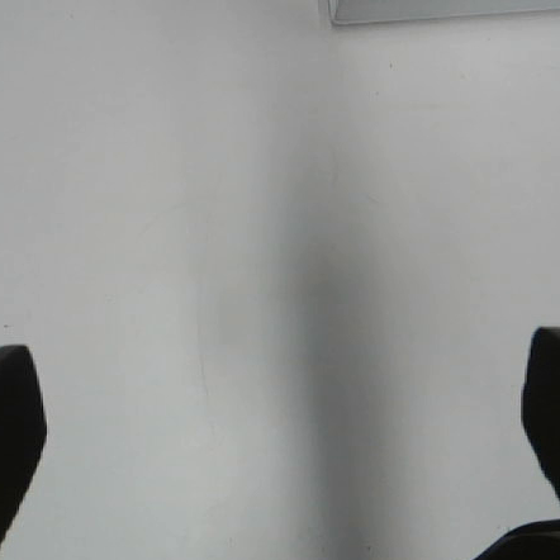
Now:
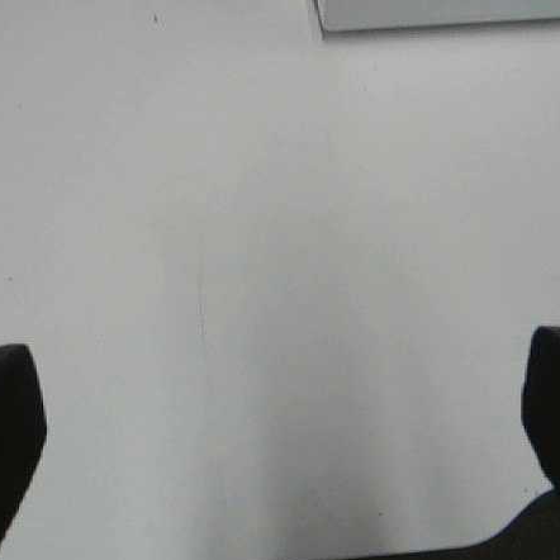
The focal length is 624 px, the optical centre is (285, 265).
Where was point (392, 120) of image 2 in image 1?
[404, 136]
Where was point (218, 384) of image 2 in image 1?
[224, 433]
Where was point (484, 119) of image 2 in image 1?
[504, 135]
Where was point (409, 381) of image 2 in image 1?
[401, 430]
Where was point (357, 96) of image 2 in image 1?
[368, 104]
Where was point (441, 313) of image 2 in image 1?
[436, 361]
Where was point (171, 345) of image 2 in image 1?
[179, 395]
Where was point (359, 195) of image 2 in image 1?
[363, 230]
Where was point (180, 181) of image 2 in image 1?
[177, 214]
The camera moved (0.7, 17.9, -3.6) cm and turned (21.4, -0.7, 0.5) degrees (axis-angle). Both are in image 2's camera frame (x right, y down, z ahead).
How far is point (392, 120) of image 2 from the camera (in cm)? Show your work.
Same point in image 1: (404, 136)
Lens distortion: small
With the camera's turn undone = (404, 136) rotated by (-21.4, 0.7, -0.5) degrees = (411, 371)
Disparity in y = 371 - 120 = 251 px
Pixels from centre = 371 - 265 = 106 px
Depth = (focal length · move down - pixels from centre · move ahead) / disparity = (624 · 17.9 - 106 · (-3.6)) / 251 = (11169.6 - (-381.6)) / 251 = 11551.2 / 251 = 46.0 cm
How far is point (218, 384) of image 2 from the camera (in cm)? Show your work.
Same point in image 1: (224, 433)
Lens distortion: small
With the camera's turn undone = (224, 433) rotated by (-21.4, 0.7, -0.5) degrees = (223, 726)
Disparity in y = 726 - 384 = 342 px
Pixels from centre = 726 - 265 = 461 px
Depth = (focal length · move down - pixels from centre · move ahead) / disparity = (624 · 17.9 - 461 · (-3.6)) / 342 = (11169.6 - (-1659.6)) / 342 = 12829.2 / 342 = 37.5 cm
